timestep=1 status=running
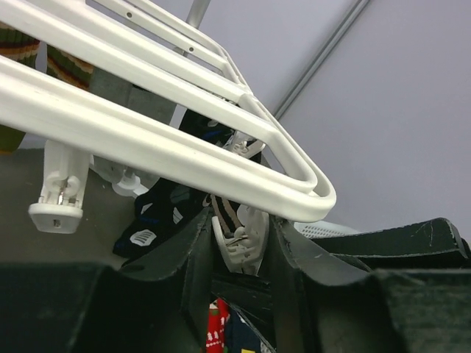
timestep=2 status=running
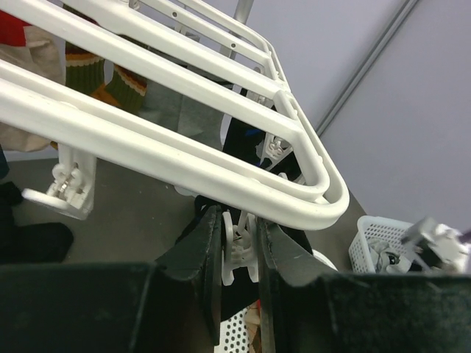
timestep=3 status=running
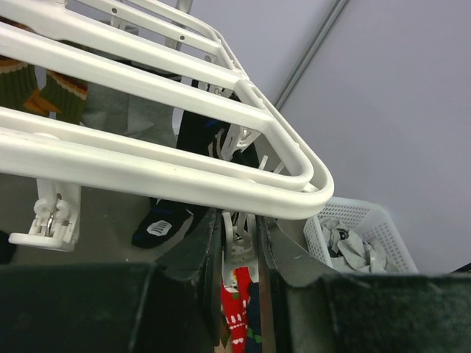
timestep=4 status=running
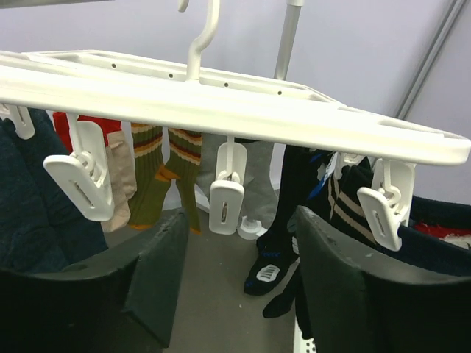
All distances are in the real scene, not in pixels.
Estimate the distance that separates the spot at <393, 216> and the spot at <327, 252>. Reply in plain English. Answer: From the spot at <393, 216> to the spot at <327, 252> it is 9 centimeters.
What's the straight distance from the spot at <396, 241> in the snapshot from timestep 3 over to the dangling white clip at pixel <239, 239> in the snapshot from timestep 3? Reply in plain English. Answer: Measured in 3D, the distance from the spot at <396, 241> in the snapshot from timestep 3 to the dangling white clip at pixel <239, 239> in the snapshot from timestep 3 is 74 centimeters.
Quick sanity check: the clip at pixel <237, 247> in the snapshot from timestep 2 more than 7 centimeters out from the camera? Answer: Yes.
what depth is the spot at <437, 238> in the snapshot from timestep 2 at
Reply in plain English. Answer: Relative to the camera, the spot at <437, 238> in the snapshot from timestep 2 sits at a depth of 23 centimeters.
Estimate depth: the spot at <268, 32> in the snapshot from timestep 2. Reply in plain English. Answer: The distance from the camera to the spot at <268, 32> in the snapshot from timestep 2 is 64 centimeters.
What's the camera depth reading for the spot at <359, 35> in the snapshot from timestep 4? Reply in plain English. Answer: Measured from the camera, the spot at <359, 35> in the snapshot from timestep 4 is 68 centimeters away.
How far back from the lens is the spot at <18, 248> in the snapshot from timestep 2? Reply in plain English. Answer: The depth of the spot at <18, 248> in the snapshot from timestep 2 is 48 centimeters.
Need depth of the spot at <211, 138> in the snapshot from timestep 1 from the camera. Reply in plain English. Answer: The spot at <211, 138> in the snapshot from timestep 1 is at a depth of 33 centimeters.
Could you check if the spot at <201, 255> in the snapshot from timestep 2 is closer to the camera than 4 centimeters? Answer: No.
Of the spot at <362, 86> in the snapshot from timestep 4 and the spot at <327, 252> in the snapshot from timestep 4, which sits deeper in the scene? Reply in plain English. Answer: Comparing the spot at <362, 86> in the snapshot from timestep 4 with the spot at <327, 252> in the snapshot from timestep 4, the object at greater depth is the spot at <362, 86> in the snapshot from timestep 4.
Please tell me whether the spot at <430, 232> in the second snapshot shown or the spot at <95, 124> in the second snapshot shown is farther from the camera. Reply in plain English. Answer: Comparing the spot at <95, 124> in the second snapshot shown and the spot at <430, 232> in the second snapshot shown, the more distant object is the spot at <430, 232> in the second snapshot shown.
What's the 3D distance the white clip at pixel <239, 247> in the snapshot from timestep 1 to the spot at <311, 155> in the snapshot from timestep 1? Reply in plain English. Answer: The distance from the white clip at pixel <239, 247> in the snapshot from timestep 1 to the spot at <311, 155> in the snapshot from timestep 1 is 83 centimeters.
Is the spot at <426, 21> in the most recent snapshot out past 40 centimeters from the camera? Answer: Yes.
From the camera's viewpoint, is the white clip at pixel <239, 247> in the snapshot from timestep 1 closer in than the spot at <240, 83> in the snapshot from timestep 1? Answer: Yes.
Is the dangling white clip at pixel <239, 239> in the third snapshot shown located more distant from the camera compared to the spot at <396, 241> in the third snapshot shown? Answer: No.
